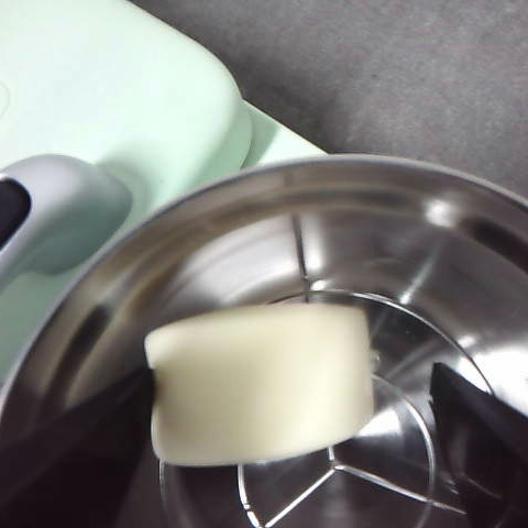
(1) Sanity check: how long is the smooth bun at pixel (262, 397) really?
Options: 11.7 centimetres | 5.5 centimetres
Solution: 5.5 centimetres
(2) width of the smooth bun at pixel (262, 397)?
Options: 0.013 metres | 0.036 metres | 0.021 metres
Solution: 0.036 metres
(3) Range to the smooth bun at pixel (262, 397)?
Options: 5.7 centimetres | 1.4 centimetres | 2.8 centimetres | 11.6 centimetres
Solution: 11.6 centimetres
